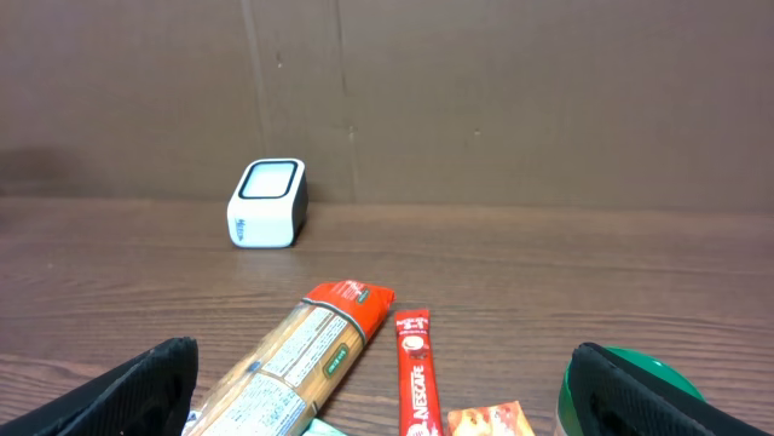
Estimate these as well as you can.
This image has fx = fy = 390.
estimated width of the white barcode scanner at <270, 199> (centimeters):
10.7
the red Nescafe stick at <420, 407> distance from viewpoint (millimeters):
282
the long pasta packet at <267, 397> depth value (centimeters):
26.4
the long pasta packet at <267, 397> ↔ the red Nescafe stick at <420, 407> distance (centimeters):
10.7
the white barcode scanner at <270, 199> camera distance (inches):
20.5
